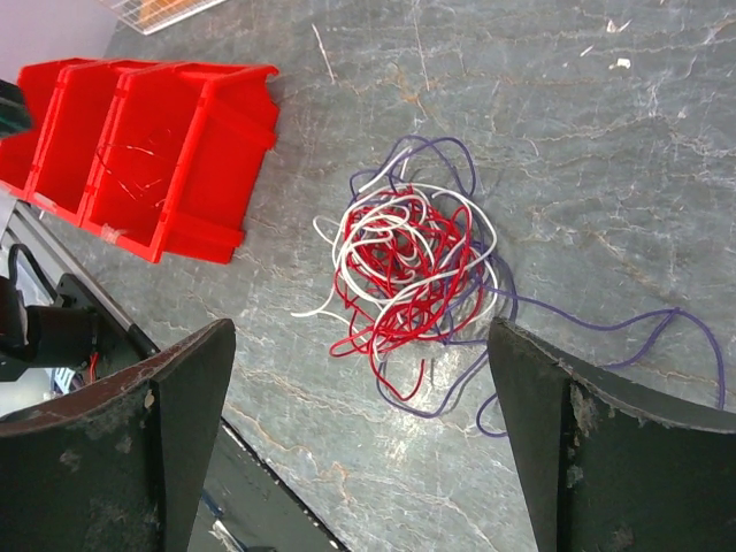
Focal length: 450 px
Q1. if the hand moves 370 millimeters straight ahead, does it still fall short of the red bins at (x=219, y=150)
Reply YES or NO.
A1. NO

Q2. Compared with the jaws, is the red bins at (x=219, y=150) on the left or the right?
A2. left

